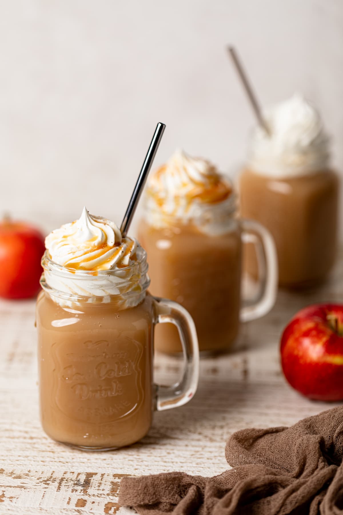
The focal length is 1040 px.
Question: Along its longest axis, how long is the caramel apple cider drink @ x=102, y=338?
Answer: ~16.4 centimeters

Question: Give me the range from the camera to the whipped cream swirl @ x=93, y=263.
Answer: ~69.5 centimeters

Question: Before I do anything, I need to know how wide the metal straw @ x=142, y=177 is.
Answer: ~0.5 centimeters

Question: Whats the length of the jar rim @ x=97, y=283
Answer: ~7.4 centimeters

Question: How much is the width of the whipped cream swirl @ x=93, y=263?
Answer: ~7.1 centimeters

